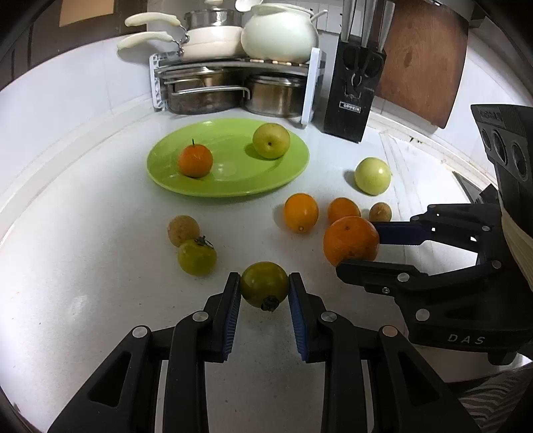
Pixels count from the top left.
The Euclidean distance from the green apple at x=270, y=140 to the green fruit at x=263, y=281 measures 18.9 cm.
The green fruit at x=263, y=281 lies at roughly 10.6 cm from the camera.
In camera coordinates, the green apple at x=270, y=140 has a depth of 23.8 cm.
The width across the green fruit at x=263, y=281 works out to 2.6 cm.
